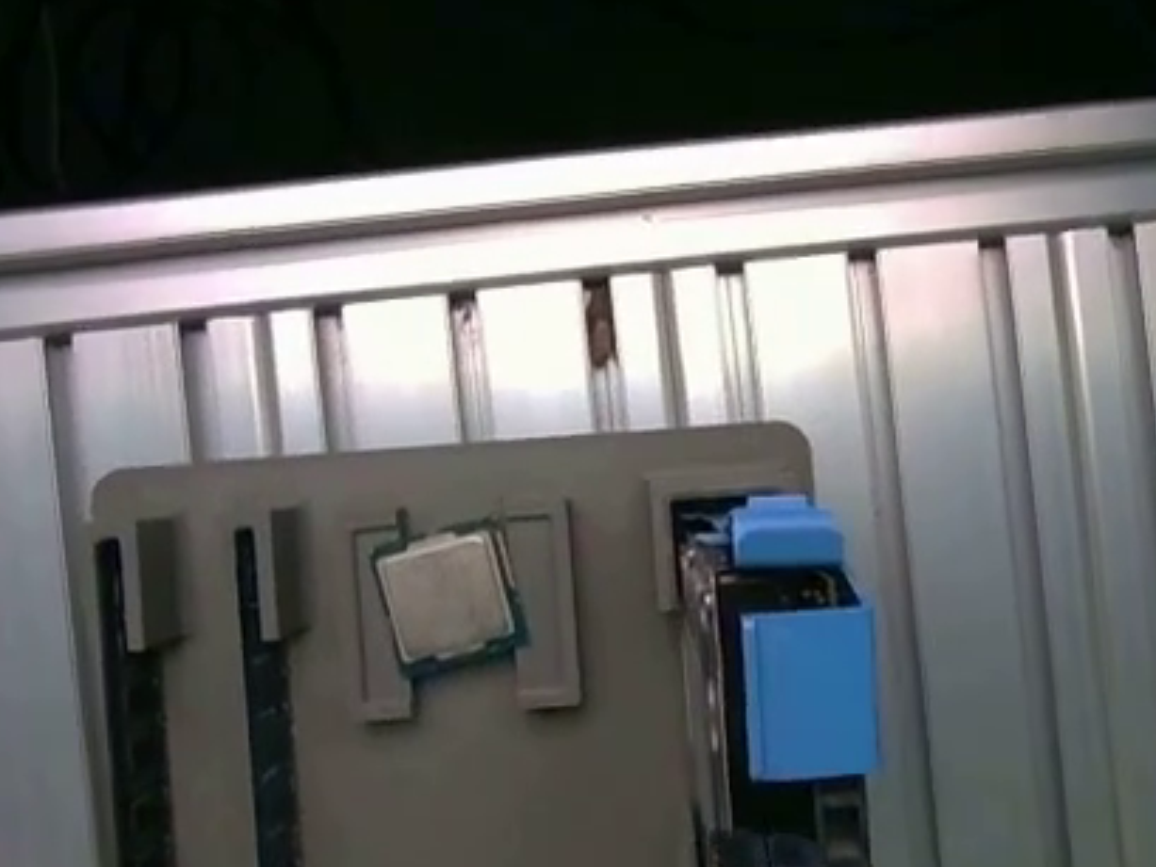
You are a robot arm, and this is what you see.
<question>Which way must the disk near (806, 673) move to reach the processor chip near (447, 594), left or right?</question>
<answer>Left</answer>
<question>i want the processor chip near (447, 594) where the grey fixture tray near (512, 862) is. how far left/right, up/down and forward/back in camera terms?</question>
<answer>Right 16 millimeters / down 80 millimeters / forward 13 millimeters</answer>
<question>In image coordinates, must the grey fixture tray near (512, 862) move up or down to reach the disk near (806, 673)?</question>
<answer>Up</answer>
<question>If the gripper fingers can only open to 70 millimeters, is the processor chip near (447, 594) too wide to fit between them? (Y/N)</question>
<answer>N</answer>
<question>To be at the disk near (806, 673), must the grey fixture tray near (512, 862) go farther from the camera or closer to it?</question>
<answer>Closer</answer>
